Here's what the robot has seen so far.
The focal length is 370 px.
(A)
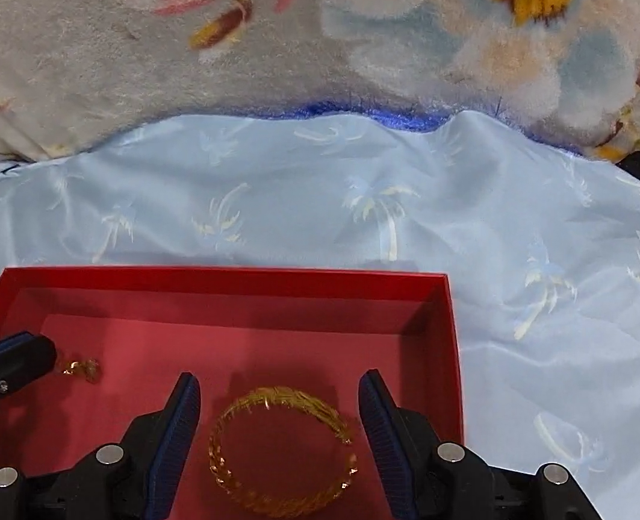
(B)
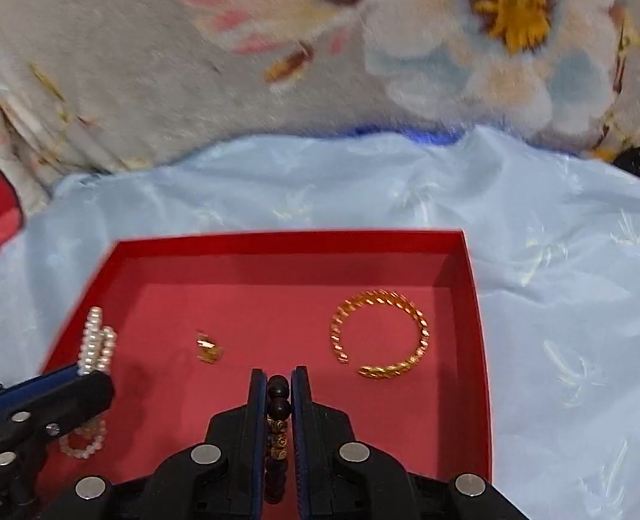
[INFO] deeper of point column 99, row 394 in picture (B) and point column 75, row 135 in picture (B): Point column 75, row 135 in picture (B)
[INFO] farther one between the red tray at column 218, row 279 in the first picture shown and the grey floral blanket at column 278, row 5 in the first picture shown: The grey floral blanket
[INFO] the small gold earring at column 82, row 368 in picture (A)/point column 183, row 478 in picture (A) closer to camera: Point column 183, row 478 in picture (A)
